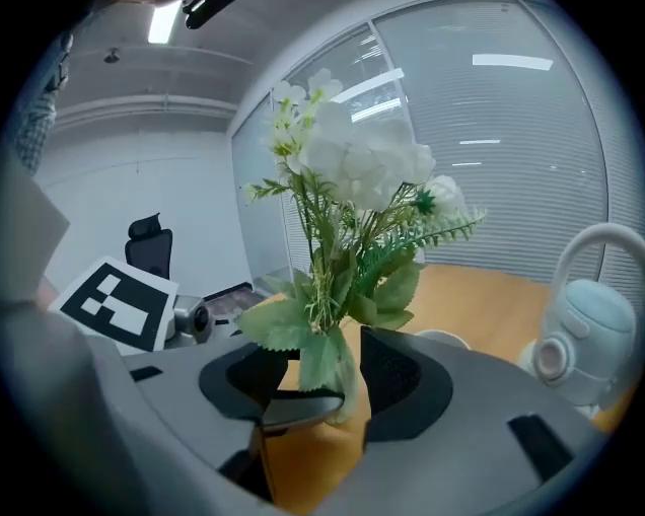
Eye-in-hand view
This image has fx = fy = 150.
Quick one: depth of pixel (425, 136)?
The depth is 52.2 cm.
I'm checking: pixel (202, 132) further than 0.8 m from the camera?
yes
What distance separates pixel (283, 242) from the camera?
Roughly 142.1 cm.
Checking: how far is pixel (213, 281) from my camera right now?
191.8 cm.
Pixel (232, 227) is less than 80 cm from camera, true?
no
